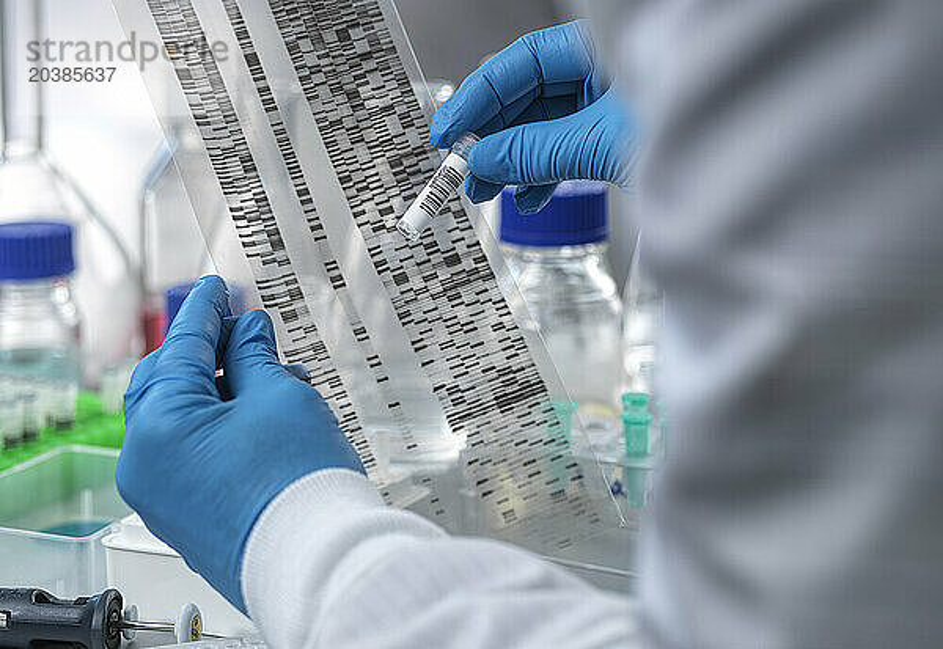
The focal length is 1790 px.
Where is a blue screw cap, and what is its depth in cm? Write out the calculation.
Pixel: (558, 217)
Edges: (500, 227), (607, 209)
Apparent size = sqrt((607 - 500)^2 + (227 - 209)^2) = 109 px
Physical size ≈ 5.6 cm
Distance from the camera = focal length * physical size / apparent size = 1790 * 5.6 / 109 = 92.0 cm
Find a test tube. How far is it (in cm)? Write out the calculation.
Pixel: (439, 189)
Edges: (406, 238), (475, 135)
Apparent size = sqrt((475 - 406)^2 + (238 - 135)^2) = 124 px
Physical size ≈ 5.1 cm
Distance from the camera = focal length * physical size / apparent size = 1790 * 5.1 / 124 = 73.6 cm
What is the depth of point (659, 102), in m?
0.455
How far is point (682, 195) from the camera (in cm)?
45.4
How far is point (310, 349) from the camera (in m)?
0.722
